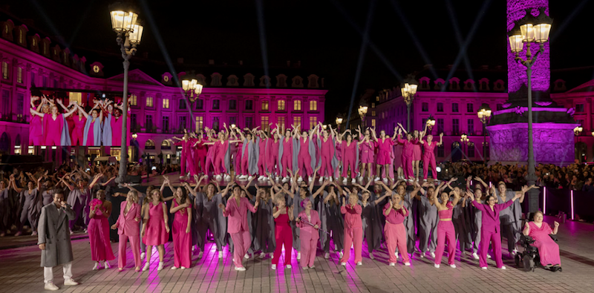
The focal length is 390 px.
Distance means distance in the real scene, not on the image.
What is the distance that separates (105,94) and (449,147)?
49.3m

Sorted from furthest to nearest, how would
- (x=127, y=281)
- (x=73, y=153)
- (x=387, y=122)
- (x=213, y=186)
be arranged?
(x=387, y=122) > (x=73, y=153) > (x=213, y=186) > (x=127, y=281)

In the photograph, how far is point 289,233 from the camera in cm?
816

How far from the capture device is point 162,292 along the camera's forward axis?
21.7ft

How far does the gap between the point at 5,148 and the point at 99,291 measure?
37.7 metres

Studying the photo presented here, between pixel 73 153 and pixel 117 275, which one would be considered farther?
pixel 73 153

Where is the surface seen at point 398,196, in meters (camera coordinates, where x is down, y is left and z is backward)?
(1.05, -2.13, -8.27)

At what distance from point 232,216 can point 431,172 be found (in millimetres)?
11598

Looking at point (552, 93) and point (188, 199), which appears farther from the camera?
point (552, 93)

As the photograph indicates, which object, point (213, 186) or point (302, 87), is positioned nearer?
point (213, 186)

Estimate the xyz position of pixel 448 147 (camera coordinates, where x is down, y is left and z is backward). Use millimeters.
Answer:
(113, -22967, -59656)

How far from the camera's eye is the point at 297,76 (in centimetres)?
6128

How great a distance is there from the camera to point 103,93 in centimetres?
2533

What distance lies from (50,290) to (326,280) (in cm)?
485

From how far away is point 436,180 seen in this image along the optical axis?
44.8 feet

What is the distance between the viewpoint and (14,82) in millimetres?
37281

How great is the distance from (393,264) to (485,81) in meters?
60.0

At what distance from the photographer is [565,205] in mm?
13836

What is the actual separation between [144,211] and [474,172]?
16.9 meters

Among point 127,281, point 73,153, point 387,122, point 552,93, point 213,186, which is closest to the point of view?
point 127,281

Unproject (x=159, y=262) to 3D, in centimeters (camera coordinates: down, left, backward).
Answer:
(245, 291, -830)

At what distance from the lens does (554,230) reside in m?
7.80

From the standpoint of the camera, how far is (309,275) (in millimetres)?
7652
